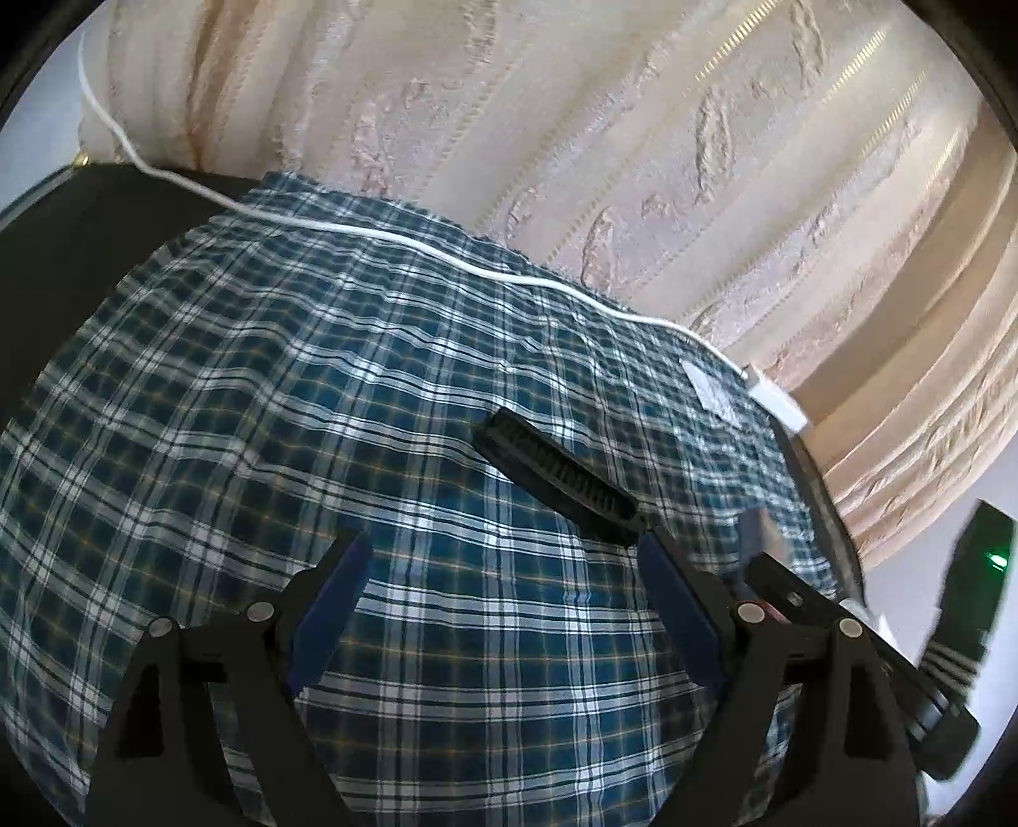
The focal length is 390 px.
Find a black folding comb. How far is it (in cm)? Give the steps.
Location: (507, 440)
Opposite edges: (543, 503), (576, 458)
Size in pixels = √((576 - 543)² + (503 - 458)²) = 56 px
True size ≈ 2.9 cm
Depth = focal length × true size / size in pixels = 390 × 2.9 / 56 = 20.2 cm
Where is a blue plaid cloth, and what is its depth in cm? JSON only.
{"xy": [266, 389], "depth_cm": 15.7}
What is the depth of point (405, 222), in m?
0.317
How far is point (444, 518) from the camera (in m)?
0.163
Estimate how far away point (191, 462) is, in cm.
11.8
